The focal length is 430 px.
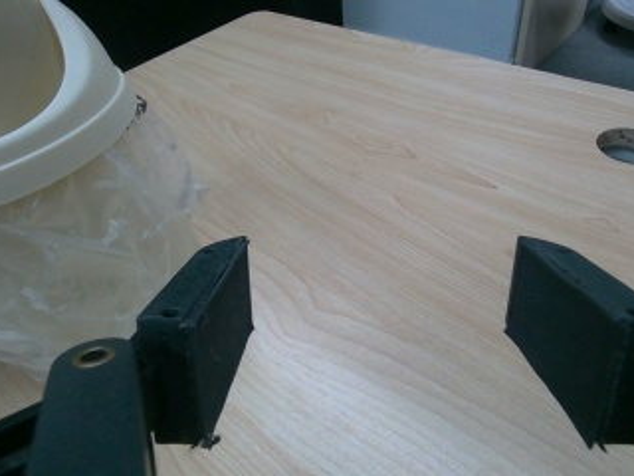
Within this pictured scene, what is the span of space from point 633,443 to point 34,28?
25.3 centimetres

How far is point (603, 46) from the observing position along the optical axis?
1.581 metres

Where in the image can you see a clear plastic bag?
(52, 268)

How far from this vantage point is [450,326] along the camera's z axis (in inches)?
9.56

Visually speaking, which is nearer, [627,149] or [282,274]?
[282,274]

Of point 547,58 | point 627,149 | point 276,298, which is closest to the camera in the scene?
point 276,298

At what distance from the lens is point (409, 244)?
0.951 feet

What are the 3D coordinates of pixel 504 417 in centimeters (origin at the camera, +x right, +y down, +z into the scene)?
(9.1, 8.7, 20.3)

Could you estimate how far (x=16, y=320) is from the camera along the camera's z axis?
0.211m

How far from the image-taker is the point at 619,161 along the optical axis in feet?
1.017

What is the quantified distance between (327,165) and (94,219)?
202mm

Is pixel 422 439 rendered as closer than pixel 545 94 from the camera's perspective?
Yes

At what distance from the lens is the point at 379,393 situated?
22.3 cm

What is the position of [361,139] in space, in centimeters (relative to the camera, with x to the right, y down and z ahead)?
(4.0, -8.7, 38.2)

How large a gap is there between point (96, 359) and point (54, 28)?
190 mm

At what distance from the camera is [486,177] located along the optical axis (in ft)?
1.056

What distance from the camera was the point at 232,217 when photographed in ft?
1.117

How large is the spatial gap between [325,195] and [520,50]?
1415mm
